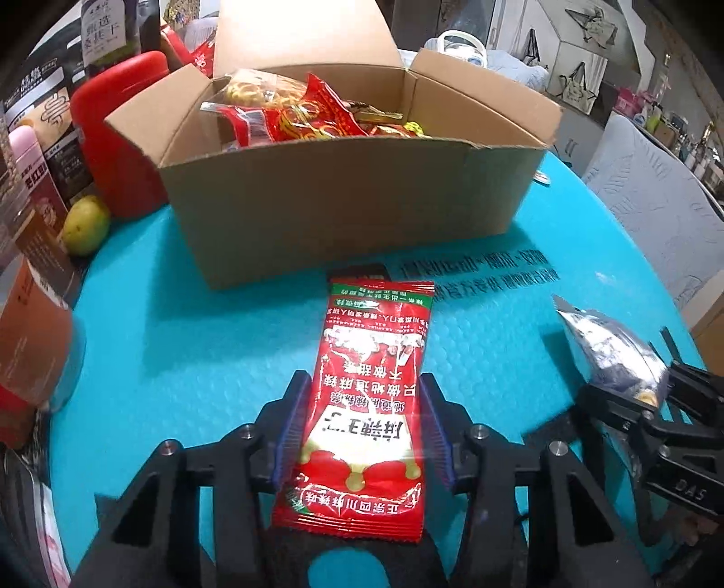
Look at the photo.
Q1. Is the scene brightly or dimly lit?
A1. Brightly lit

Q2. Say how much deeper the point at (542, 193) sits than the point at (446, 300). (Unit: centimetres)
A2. 10.3

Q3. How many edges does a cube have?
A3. A cube has 12 edges.

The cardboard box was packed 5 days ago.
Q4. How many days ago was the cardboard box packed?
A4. The cardboard box was packed 5 days ago.

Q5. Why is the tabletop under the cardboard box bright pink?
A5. The tabletop isn't pink; it's bright blue.

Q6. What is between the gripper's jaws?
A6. A red packet with Chinese writing

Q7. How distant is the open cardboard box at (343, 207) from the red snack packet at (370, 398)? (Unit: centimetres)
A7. 8.9

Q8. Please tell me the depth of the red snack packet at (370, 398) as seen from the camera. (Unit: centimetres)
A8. 11.3

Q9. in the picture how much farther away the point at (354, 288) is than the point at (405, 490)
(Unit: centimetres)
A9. 5.7

